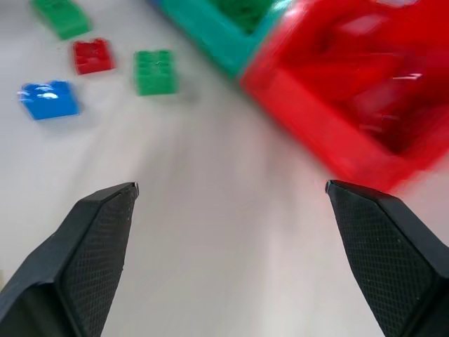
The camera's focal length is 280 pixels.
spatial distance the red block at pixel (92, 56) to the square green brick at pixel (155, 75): 6.2 cm
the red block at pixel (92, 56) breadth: 3.0 cm
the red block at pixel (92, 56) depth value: 23.1 cm
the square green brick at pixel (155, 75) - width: 3.2 cm
